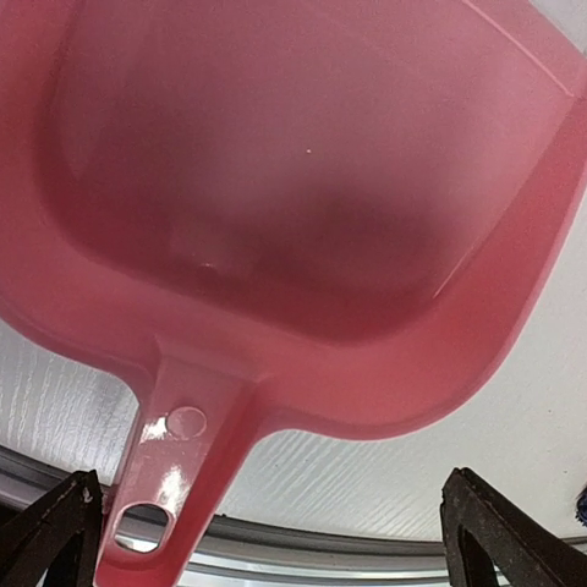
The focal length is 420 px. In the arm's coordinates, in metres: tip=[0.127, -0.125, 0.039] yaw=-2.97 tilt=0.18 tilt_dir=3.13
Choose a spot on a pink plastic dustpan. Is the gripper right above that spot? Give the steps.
Pink plastic dustpan: pixel (281, 213)
Where the gripper would land: (248, 397)
Offset right in the picture ≈ 0.010 m
Offset up in the picture ≈ 0.059 m
Picture right, in the arm's axes = (cos(yaw), sin(yaw)) = (cos(-2.97), sin(-2.97)) = (-0.985, -0.171)
Picture up, in the arm's axes = (-sin(yaw), cos(yaw)) = (0.171, -0.985)
Move = offset right × picture right + offset up × picture up = 0.010 × (-0.985, -0.171) + 0.059 × (0.171, -0.985) = (0.000, -0.060) m
Goal = tip + move = (0.127, -0.125) + (0.000, -0.060) = (0.127, -0.185) m
Length of the move = √(0.000² + (-0.060)²) = 0.060 m
Lined up (within 0.02 m)? 0.060 ≥ 0.02, so no
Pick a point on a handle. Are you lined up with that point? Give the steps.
Handle: pixel (195, 428)
Where the gripper would land: (248, 397)
Offset right in the picture ≈ -0.015 m
Offset up in the picture ≈ 0.027 m (as if seen from straight overhead; perspective puts the point's pixel below the landing spot)
Picture right, in the arm's axes = (cos(yaw), sin(yaw)) = (cos(-2.97), sin(-2.97)) = (-0.985, -0.171)
Picture up, in the arm's axes = (-sin(yaw), cos(yaw)) = (0.171, -0.985)
Move = offset right × picture right + offset up × picture up = -0.015 × (-0.985, -0.171) + 0.027 × (0.171, -0.985) = (0.019, -0.024) m
Goal = tip + move = (0.127, -0.125) + (0.019, -0.024) = (0.146, -0.149) m
Length of the move = √(0.019² + (-0.024)²) = 0.031 m
Lined up (within 0.02 m)? 0.031 ≥ 0.02, so no
